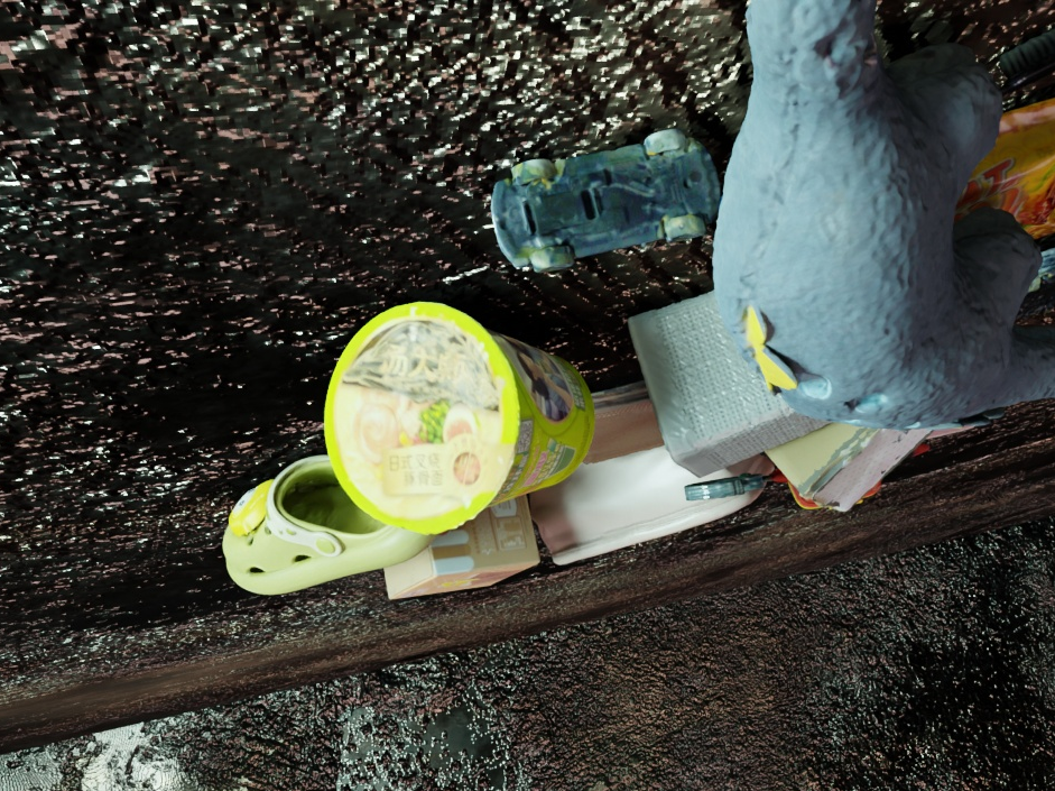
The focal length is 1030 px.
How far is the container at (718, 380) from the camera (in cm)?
60.1
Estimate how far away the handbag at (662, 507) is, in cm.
91.9
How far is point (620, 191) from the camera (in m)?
0.39
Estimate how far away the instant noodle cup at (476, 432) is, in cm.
55.0
